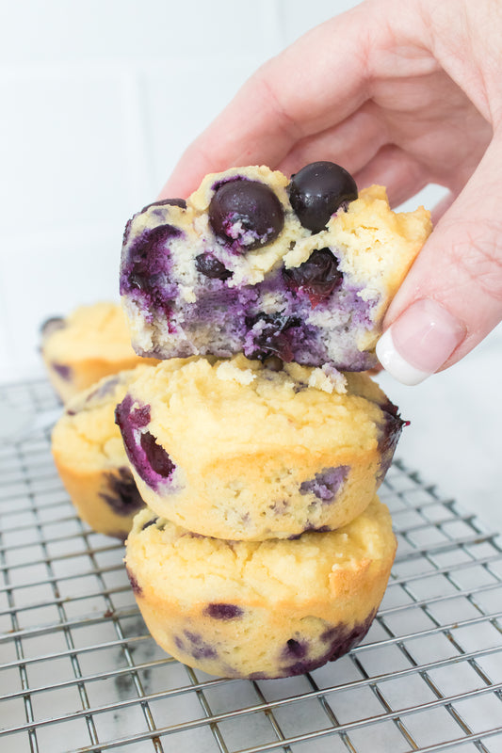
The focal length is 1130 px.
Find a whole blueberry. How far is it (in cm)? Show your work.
Location: (246, 214)
Endpoints: (213, 195), (279, 232)
Apparent size = √((279 − 213)² + (232 − 195)²) = 76 px
Actual size ≈ 1.7 cm
Distance from the camera = focal length × actual size / apparent size = 1130 × 1.7 / 76 = 25.3 cm
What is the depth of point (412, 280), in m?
0.250
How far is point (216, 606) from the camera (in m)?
0.275
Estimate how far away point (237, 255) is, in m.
0.259
